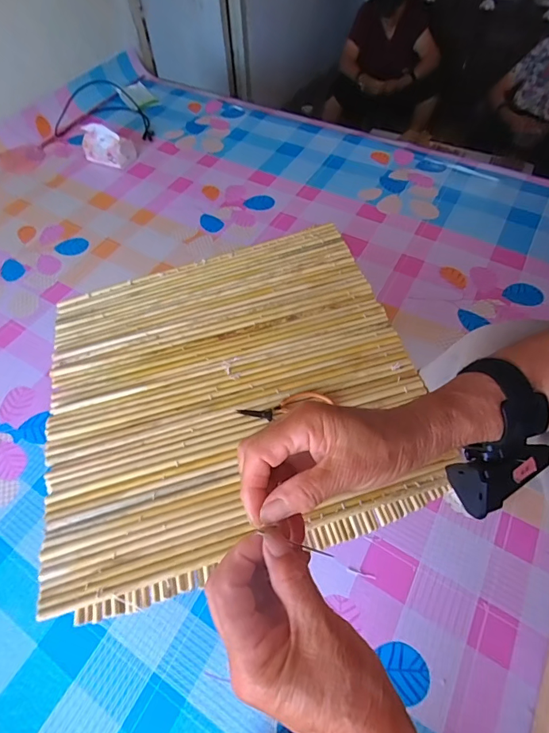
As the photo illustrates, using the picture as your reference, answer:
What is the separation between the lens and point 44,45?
125.8cm

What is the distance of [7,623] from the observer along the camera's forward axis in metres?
0.628

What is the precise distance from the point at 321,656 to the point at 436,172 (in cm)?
116.5

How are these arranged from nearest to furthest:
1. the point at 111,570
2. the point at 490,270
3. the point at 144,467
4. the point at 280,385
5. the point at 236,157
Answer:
1. the point at 111,570
2. the point at 144,467
3. the point at 280,385
4. the point at 490,270
5. the point at 236,157

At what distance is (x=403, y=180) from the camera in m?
1.081

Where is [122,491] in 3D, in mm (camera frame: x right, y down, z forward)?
(-169, 137, 466)

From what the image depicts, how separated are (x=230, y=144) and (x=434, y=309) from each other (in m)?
0.806

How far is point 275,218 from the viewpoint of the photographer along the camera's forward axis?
1.086 meters

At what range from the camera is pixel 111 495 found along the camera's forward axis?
1.519ft

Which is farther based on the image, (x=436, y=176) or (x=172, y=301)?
(x=436, y=176)

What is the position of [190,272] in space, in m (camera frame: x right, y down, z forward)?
(-0.131, -0.148, 0.635)

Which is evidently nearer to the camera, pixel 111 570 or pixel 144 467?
pixel 111 570

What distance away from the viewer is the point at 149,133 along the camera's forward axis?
1263 mm

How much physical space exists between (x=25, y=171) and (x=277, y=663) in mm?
1478

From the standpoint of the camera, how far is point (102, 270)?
1.014m

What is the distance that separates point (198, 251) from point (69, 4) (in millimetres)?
988

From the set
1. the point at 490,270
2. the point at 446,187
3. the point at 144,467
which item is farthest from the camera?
the point at 446,187

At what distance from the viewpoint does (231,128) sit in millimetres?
1278

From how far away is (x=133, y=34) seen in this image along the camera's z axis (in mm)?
1415

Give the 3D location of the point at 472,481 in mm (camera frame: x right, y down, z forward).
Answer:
(143, 82, 304)

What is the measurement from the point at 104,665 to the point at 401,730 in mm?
577

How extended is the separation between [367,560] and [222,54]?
2.289m

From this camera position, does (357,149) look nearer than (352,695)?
No
